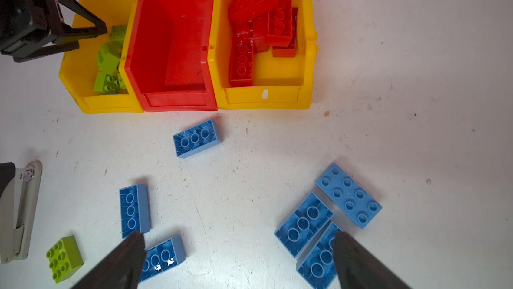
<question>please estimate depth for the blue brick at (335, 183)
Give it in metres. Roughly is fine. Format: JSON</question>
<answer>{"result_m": 0.23}</answer>
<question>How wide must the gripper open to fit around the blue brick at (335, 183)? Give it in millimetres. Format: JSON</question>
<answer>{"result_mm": 31}</answer>
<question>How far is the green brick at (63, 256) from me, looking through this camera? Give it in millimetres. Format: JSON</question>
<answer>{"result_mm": 300}</answer>
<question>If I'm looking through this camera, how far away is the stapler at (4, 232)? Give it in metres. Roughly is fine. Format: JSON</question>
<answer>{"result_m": 0.32}</answer>
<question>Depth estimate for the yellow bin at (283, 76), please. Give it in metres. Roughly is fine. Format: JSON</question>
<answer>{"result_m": 0.29}</answer>
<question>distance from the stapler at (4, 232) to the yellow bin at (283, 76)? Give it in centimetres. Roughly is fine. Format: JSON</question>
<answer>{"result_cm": 49}</answer>
